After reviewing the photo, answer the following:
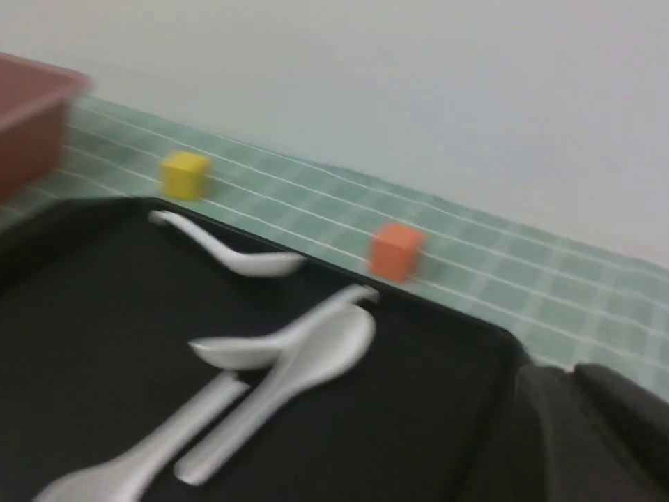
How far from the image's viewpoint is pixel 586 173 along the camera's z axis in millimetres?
583

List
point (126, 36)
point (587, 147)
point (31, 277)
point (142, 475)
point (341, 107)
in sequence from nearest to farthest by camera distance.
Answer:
point (142, 475), point (31, 277), point (587, 147), point (341, 107), point (126, 36)

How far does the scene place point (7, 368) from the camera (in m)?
0.43

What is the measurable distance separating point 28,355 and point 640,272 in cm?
50.4

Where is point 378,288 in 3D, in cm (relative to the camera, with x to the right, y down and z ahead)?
(3.5, 3.0, 50.6)

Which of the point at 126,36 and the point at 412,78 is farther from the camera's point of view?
the point at 126,36

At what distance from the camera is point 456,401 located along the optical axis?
16.76 inches

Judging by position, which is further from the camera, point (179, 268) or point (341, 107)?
point (341, 107)

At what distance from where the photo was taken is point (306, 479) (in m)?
0.37

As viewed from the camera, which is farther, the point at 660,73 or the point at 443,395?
the point at 660,73

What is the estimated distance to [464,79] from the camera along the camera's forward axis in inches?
23.20

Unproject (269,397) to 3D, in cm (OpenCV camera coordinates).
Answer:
(-4.2, 9.5, 40.4)

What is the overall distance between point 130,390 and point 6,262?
0.17 metres

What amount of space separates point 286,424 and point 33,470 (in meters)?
0.15

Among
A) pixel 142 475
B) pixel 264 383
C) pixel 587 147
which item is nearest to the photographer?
pixel 142 475

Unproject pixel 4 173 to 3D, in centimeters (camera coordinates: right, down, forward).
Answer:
(-30.2, -7.1, 57.3)

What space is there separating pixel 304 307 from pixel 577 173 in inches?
11.20

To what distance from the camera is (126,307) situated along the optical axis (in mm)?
485

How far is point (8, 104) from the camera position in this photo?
66.3 centimetres

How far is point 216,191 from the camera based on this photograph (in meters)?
0.65

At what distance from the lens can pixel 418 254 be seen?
1.759ft

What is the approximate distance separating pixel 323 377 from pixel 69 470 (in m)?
0.17

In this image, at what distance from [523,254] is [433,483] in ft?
0.91
